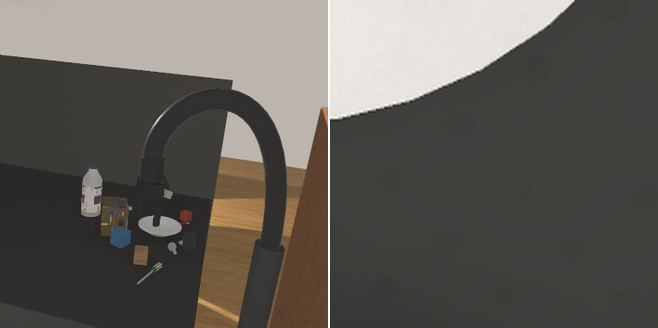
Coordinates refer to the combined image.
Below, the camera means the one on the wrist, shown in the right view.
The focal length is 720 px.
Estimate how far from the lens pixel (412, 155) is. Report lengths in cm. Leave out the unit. 14.3
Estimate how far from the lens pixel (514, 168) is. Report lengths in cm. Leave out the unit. 14.6
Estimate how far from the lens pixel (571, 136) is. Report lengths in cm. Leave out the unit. 14.4
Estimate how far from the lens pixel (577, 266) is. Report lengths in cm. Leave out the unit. 15.8
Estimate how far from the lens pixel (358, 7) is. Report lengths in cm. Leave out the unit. 11.6
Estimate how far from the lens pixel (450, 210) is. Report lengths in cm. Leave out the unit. 15.0
